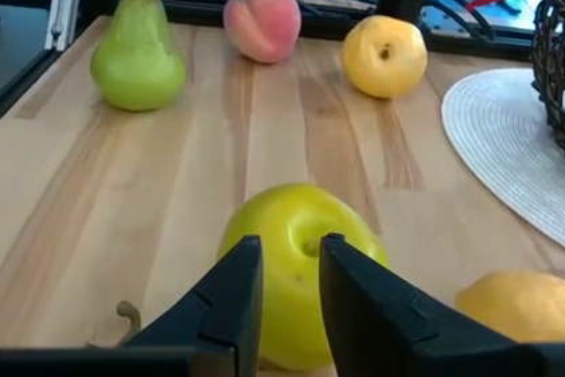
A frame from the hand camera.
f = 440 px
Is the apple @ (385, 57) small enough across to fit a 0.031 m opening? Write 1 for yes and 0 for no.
0

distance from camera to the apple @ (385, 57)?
Roughly 37.8 cm.

